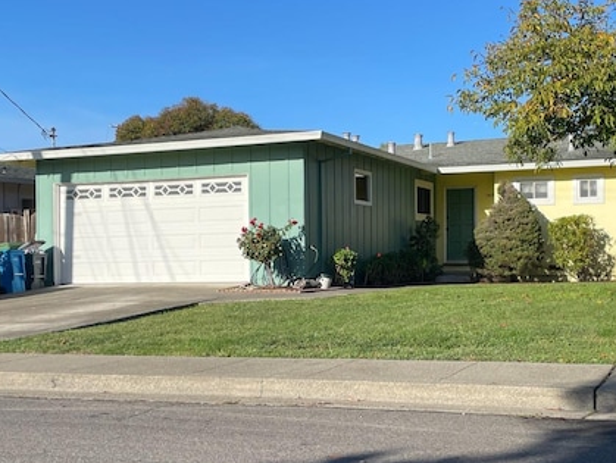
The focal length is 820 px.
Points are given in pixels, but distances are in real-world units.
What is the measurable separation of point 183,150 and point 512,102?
24.9 feet

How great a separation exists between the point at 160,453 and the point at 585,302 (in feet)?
28.3

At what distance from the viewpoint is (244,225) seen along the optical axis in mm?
17548

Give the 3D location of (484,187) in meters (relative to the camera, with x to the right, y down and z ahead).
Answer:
(4.79, -1.20, 21.93)

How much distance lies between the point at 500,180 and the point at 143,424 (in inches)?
628

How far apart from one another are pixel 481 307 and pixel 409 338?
2520 millimetres

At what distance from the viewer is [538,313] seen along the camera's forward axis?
11.6 meters

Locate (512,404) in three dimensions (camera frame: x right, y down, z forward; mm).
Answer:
(1841, 1564, 7222)

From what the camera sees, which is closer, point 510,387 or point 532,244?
point 510,387

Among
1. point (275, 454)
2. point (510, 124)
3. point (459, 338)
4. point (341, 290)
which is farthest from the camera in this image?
point (341, 290)

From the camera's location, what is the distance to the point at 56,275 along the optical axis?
19.3m

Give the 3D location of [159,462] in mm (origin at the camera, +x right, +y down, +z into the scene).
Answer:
(-1023, 1594, 5650)

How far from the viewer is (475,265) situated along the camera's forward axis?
19.2m

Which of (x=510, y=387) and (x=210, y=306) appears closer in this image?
(x=510, y=387)

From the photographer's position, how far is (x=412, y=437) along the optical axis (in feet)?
20.3

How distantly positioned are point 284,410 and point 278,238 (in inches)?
364

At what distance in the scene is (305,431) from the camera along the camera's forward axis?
6.48 meters

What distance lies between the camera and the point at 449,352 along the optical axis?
30.7 feet

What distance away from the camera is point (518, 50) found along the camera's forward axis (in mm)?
13217

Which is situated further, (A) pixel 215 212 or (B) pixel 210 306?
(A) pixel 215 212

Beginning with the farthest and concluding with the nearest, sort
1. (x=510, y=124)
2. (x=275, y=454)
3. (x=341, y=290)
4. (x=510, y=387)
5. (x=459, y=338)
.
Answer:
(x=341, y=290)
(x=510, y=124)
(x=459, y=338)
(x=510, y=387)
(x=275, y=454)

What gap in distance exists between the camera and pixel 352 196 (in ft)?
60.6

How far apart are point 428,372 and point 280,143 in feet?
30.5
